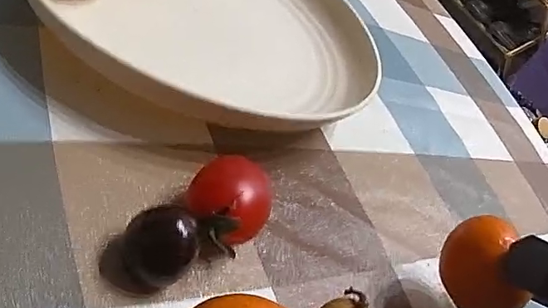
hey, quick one: if someone slid the cream plate seen at <231, 31> over to the dark round fruit seen at <162, 240>, would it be getting closer to the camera or farther from it?

closer

With the cream plate seen at <231, 31> as the fixed target, is the dark round fruit seen at <162, 240> moved down or up in the image?

up

Camera stays still; the dark round fruit seen at <162, 240> moves. Right or left to be horizontally centred?

right

To put the dark round fruit seen at <162, 240> at the red tomato seen at <231, 188>, which way in the frame must it move? Answer with up or down.

up

Does the dark round fruit seen at <162, 240> have a width below 50mm?

yes

Seen from the camera, does the red tomato seen at <231, 188> have to move closer or farther to get over to the cream plate seen at <231, 31>?

farther

